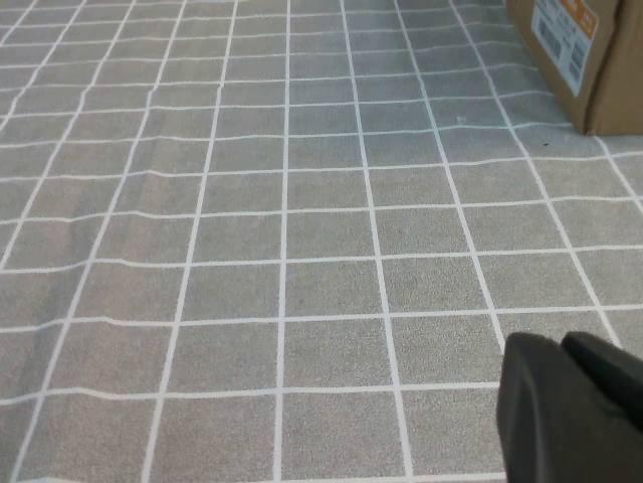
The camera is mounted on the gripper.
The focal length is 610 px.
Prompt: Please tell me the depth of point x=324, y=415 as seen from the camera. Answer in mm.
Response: 252 millimeters.

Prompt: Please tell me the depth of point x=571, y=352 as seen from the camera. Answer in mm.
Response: 102 millimeters.

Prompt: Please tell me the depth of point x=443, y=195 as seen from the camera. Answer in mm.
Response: 357 millimeters.

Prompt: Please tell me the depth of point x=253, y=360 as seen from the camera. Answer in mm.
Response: 274 millimeters.

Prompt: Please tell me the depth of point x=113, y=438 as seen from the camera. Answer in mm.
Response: 248 millimeters.

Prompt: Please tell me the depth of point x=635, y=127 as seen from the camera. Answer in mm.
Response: 390 millimeters.

